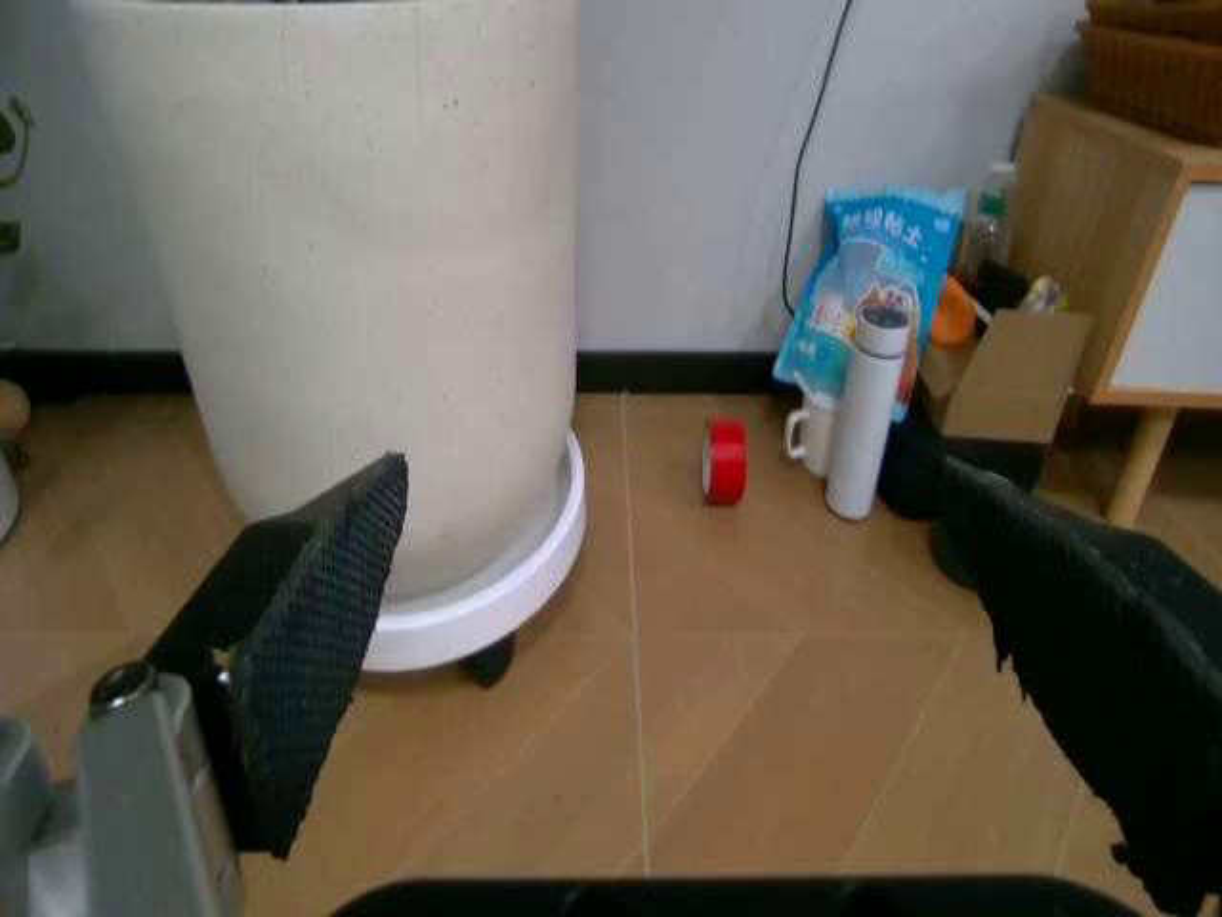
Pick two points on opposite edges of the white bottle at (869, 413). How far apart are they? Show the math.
Physical size ~ 6.2 cm
Edges: (841, 407), (889, 417)
Size in pixels = sqrt((889 - 841)**2 + (417 - 407)**2) = 49 px
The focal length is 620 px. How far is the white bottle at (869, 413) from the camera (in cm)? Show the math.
Depth = focal length * physical size / size in pixels = 620 * 6.2 / 49 = 78.4 cm
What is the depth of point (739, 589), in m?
0.80
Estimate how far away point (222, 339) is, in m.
0.49
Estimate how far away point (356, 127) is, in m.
0.42
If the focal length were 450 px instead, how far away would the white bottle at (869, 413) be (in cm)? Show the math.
Depth = focal length * physical size / size in pixels = 450 * 6.2 / 49 = 56.9 cm
